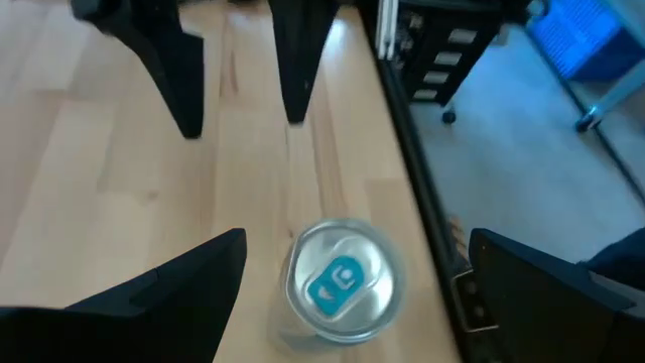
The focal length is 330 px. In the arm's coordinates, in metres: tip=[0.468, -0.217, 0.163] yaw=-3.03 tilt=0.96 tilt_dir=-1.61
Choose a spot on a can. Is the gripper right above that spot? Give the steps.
Can: at (341, 285)
Spot straight below the gripper: (336, 269)
Gap right in the picture ≈ 0.002 m
Gap up in the picture ≈ -0.006 m
Picture right, in the arm's axes = (cos(yaw), sin(yaw)) = (cos(-3.03), sin(-3.03)) = (-0.994, -0.111)
Picture up, in the arm's axes = (-sin(yaw), cos(yaw)) = (0.111, -0.994)
Move = gap right × picture right + gap up × picture up = 0.002 × (-0.994, -0.111) + (-0.006) × (0.111, -0.994) = (-0.003, 0.006) m
Goal = tip + move = (0.468, -0.217) + (-0.003, 0.006) = (0.465, -0.211) m
Length of the move = √((-0.003)² + 0.006²) = 0.007 m
Lined up (within 0.02 m)? 0.007 < 0.02, so yes
